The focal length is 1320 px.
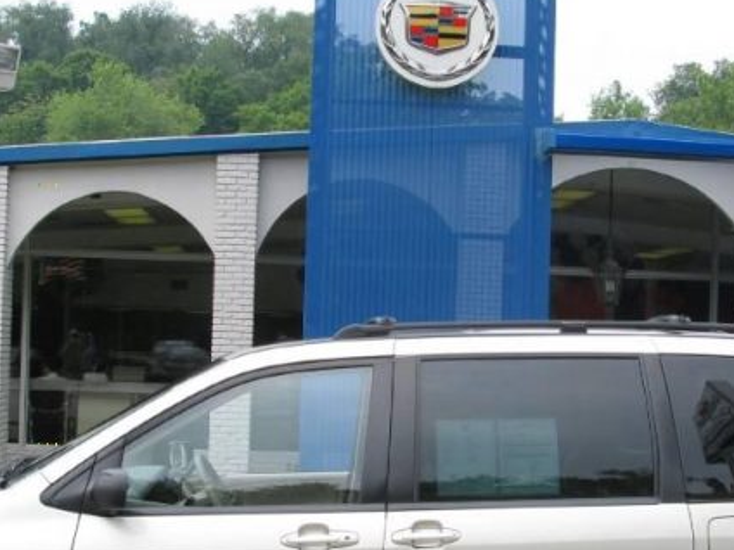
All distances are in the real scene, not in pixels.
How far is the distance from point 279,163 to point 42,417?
18.6 ft

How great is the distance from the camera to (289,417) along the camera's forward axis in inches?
209

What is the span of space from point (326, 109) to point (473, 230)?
1678mm

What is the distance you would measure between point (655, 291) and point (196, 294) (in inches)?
233

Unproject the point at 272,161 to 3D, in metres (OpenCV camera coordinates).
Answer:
(-0.92, -1.10, 13.04)

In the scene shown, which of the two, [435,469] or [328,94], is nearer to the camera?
[435,469]

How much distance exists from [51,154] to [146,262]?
4.05 metres

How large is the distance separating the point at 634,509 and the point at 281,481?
1.37 meters

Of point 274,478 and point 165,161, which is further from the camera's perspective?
point 165,161

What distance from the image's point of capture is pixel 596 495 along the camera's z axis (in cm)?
511

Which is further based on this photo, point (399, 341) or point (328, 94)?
point (328, 94)

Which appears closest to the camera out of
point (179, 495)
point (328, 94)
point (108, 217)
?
point (179, 495)

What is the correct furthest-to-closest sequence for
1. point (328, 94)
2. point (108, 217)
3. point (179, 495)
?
1. point (108, 217)
2. point (328, 94)
3. point (179, 495)

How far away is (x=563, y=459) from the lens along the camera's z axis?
16.9 feet

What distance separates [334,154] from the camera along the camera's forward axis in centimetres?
1175

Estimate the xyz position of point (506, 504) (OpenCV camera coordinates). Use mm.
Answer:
(537, 884, 5054)

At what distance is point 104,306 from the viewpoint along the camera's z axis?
1702 cm

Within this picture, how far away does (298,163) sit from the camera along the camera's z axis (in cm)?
1307

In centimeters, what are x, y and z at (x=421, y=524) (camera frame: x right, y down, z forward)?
(21, 95, 498)

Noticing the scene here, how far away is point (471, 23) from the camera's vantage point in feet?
38.6

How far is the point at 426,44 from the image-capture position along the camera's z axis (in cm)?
1173

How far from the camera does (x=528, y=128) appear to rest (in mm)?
11819

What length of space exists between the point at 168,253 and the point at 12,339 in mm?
2267
